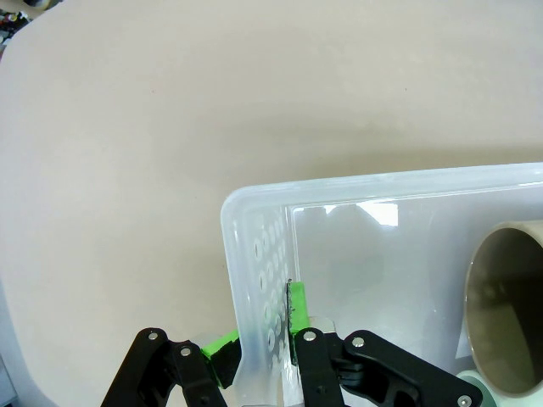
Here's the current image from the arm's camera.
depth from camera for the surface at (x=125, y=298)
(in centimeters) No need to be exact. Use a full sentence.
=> Relative to the camera, the surface at (x=125, y=298) sits at a depth of 26 centimeters.
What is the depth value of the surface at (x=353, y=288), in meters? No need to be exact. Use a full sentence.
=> The estimated depth of the surface at (x=353, y=288) from the camera is 0.19 meters.
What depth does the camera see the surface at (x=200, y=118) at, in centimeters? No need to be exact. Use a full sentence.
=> The surface at (x=200, y=118) lies at roughly 23 centimeters from the camera.
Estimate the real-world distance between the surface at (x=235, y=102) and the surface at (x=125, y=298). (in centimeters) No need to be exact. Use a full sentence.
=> The surface at (x=235, y=102) and the surface at (x=125, y=298) are 20 centimeters apart.
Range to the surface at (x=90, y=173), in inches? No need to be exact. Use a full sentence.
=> The depth of the surface at (x=90, y=173) is 10 inches.
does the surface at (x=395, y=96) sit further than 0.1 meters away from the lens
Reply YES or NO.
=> YES
